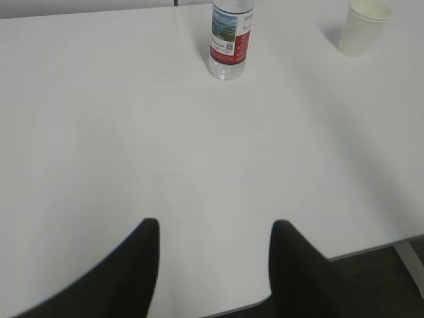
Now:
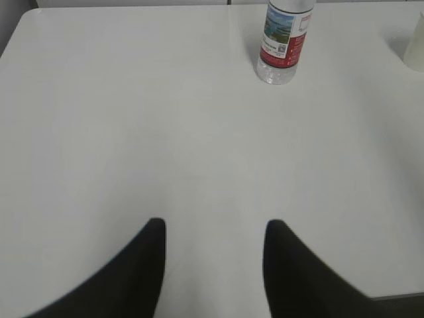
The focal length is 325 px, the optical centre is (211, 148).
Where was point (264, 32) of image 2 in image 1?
[212, 32]
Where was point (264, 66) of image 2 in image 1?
[215, 64]
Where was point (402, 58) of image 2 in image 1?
[337, 47]
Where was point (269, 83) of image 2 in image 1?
[222, 79]
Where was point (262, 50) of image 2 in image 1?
[211, 48]
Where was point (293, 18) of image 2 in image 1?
[237, 18]
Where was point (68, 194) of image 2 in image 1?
[37, 205]
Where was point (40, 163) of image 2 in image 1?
[3, 177]
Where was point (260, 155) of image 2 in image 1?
[219, 147]
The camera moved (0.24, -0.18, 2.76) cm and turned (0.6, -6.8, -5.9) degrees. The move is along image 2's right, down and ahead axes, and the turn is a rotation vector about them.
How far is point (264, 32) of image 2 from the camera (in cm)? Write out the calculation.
In image 1: (212, 32)
Lens distortion: small
With the camera's turn undone = (212, 32) rotated by (-0.6, 6.8, 5.9) degrees = (262, 37)
Disparity in y = 37 - 32 = 5 px, too small to triangulate
Depth ~ 46.4 cm
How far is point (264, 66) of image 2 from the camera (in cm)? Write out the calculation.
In image 1: (215, 64)
Lens distortion: small
With the camera's turn undone = (215, 64) rotated by (-0.6, 6.8, 5.9) degrees = (262, 70)
Disparity in y = 70 - 66 = 4 px, too small to triangulate
Depth ~ 49.5 cm
